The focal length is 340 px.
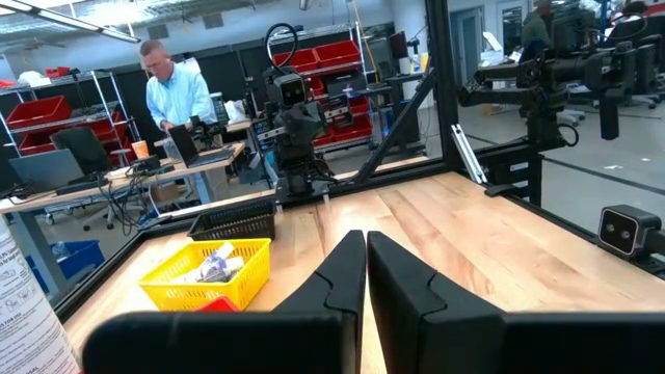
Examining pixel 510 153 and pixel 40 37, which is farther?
pixel 40 37

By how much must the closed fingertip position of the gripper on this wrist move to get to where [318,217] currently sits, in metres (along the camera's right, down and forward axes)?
(-0.044, 0.035, 0.564)

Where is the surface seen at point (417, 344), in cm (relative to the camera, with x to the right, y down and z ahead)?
(1.5, 2.8, 6.1)

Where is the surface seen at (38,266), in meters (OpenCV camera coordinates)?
(-2.126, 0.546, 2.387)

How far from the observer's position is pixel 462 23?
13.819 ft

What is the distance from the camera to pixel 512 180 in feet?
2.613

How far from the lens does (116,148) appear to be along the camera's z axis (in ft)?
12.333

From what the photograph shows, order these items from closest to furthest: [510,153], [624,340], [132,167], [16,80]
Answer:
[624,340] → [510,153] → [132,167] → [16,80]

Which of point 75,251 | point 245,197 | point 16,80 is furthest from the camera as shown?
point 16,80

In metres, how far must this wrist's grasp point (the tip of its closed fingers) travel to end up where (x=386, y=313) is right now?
0.030

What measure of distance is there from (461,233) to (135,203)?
10.760ft

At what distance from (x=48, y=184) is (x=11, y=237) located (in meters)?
2.385

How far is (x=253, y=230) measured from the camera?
0.588m

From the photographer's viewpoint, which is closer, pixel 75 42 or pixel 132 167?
pixel 132 167

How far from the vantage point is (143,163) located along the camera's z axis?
2.058 metres

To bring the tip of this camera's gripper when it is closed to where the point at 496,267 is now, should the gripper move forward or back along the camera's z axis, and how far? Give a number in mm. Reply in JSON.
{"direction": "forward", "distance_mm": 302}

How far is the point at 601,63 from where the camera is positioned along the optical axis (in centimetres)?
65.2

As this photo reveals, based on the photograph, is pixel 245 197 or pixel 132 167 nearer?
pixel 245 197

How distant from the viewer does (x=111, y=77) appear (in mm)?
3834

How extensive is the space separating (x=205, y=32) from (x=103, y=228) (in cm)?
254.0

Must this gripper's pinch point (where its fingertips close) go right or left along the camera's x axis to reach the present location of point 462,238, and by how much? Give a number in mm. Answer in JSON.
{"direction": "right", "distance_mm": 177}

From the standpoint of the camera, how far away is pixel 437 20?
2.256ft

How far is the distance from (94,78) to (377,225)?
452.9cm

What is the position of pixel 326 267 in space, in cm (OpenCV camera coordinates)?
(-0.2, 1.8, 7.9)

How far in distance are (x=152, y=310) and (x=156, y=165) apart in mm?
1831

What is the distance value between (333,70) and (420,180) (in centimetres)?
329.9

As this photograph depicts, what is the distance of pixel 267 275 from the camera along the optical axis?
0.478 metres
